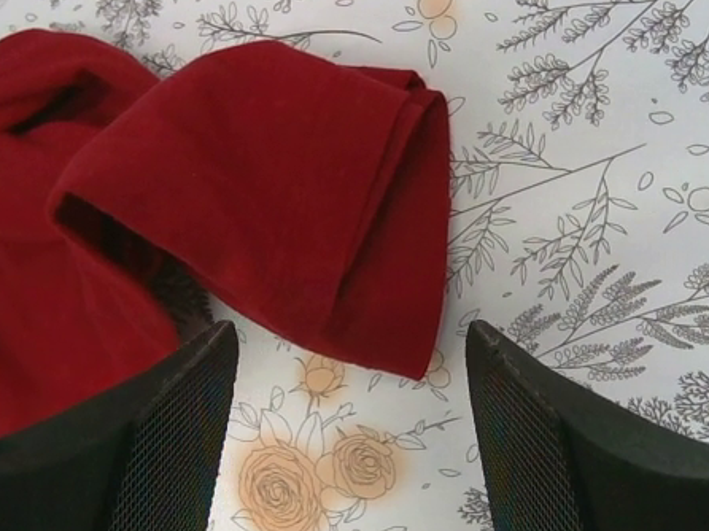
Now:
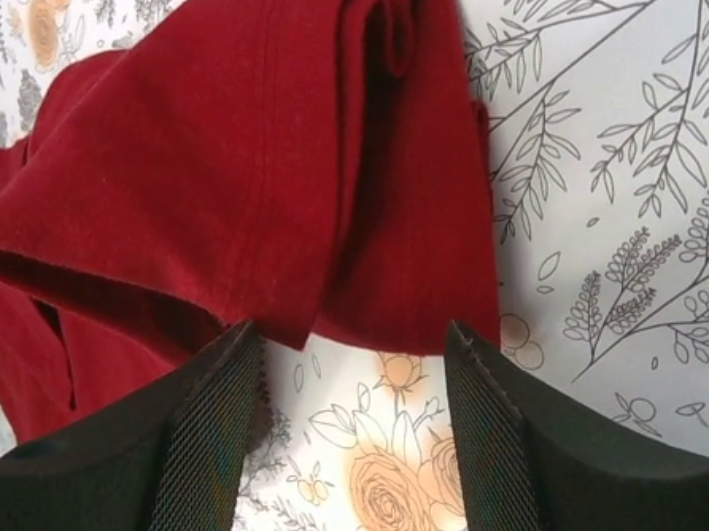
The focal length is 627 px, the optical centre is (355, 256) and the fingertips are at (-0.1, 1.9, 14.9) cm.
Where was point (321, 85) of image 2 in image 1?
[369, 157]
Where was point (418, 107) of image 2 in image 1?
[409, 190]
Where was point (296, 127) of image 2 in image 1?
[337, 180]
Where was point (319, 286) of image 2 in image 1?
[329, 308]
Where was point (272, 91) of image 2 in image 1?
[325, 147]
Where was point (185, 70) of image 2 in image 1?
[243, 101]
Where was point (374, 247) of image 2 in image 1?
[359, 284]
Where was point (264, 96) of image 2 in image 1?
[317, 148]
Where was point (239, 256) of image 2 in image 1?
[281, 265]
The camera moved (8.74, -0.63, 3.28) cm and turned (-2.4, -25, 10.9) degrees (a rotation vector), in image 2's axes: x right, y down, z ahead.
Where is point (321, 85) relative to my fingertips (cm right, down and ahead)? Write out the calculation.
Match in image 1: (369, 157)
Lens distortion: small
Without the rotation = (369, 157) rotated by (2.4, 25, -10.9) degrees = (639, 88)
Parallax in x = 639 - 321 = 318 px
Pixels from centre = 639 - 355 = 284 px
Depth = (focal length * move right - pixels from centre * move ahead) / parallax = (627 * 8.74 - 284 * 3.28) / 318 = (5479.98 - 931.52) / 318 = 4548.46 / 318 = 14.3 cm
Right of the camera = (x - centre x) * depth / focal length = (321 - 355) * 14.3 / 627 = -0.8 cm
Down from the camera = (y - centre y) * depth / focal length = (85 - 256) * 14.3 / 627 = -3.9 cm
Offset = (right, down, depth) - fingertips = (-0.8, -3.9, 14.3) - (-0.1, 1.9, 14.9) = (-0.7, -5.8, -0.6) cm
Is that point where the fingertips would close? no
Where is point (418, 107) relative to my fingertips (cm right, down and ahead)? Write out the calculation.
Match in image 1: (409, 190)
Lens distortion: small
Without the rotation = (409, 190) rotated by (2.4, 25, -10.9) degrees = (696, 112)
Parallax in x = 696 - 418 = 278 px
Pixels from centre = 696 - 355 = 341 px
Depth = (focal length * move right - pixels from centre * move ahead) / parallax = (627 * 8.74 - 341 * 3.28) / 278 = (5479.98 - 1118.48) / 278 = 4361.5 / 278 = 15.7 cm
Right of the camera = (x - centre x) * depth / focal length = (418 - 355) * 15.7 / 627 = 1.6 cm
Down from the camera = (y - centre y) * depth / focal length = (107 - 256) * 15.7 / 627 = -3.7 cm
Offset = (right, down, depth) - fingertips = (1.6, -3.7, 15.7) - (-0.1, 1.9, 14.9) = (1.7, -5.6, 0.8) cm
Is that point where the fingertips would close? no
